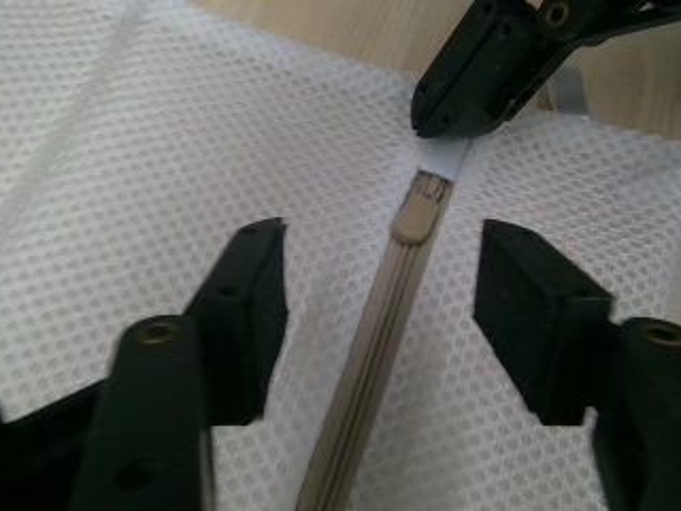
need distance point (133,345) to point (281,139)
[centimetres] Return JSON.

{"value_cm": 10.3}

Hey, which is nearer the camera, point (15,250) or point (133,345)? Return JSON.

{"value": "point (133,345)"}

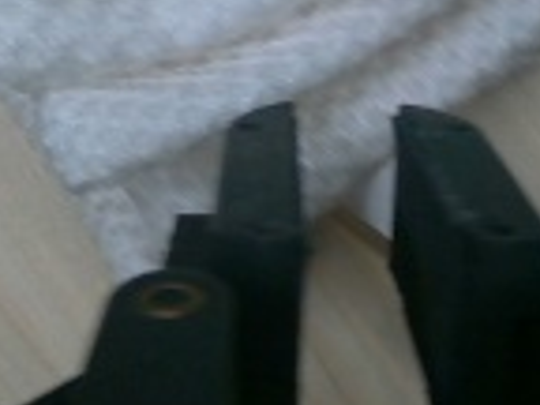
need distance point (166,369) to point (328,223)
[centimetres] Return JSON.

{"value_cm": 7.0}

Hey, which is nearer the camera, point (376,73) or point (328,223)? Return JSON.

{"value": "point (376,73)"}

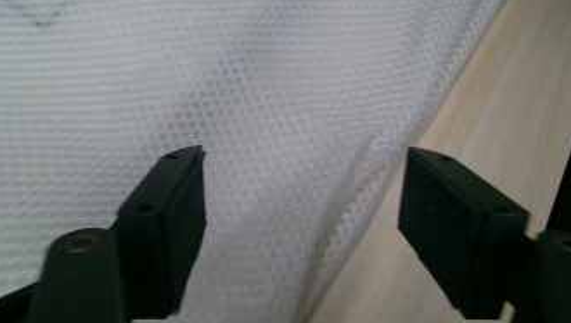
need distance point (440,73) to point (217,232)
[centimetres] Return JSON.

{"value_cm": 12.4}

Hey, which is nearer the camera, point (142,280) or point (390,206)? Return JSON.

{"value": "point (142,280)"}

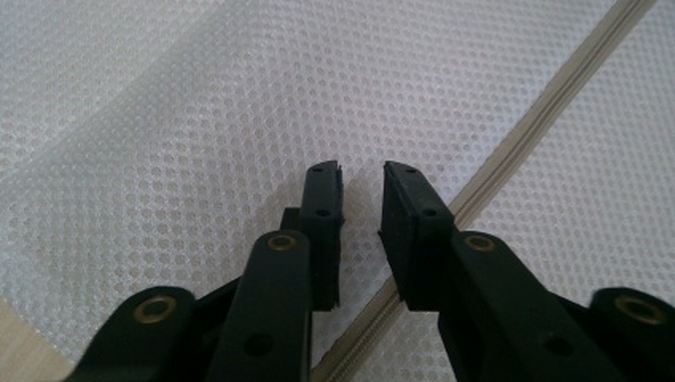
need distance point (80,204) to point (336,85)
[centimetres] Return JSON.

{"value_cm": 10.4}

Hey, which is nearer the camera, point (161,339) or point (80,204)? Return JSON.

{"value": "point (161,339)"}

